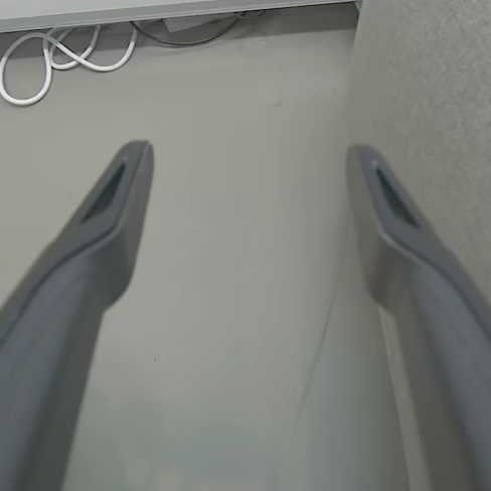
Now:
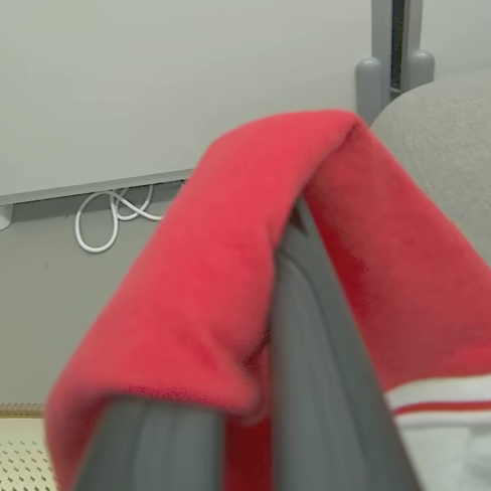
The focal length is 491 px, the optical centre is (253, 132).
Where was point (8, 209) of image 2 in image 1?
out of view
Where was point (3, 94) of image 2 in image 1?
out of view
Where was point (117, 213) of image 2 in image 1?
[51, 61]
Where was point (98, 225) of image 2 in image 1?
[26, 74]
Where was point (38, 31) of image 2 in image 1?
out of view
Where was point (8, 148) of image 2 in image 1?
out of view
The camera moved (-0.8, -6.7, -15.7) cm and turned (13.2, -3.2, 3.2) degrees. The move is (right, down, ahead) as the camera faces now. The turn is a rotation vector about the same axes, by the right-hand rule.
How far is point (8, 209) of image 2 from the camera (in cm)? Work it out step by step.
Match in image 1: out of view, so can't triangulate
Depth ≈ 92.3 cm
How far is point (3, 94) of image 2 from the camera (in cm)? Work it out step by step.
Match in image 1: out of view, so can't triangulate
Depth ≈ 75.2 cm
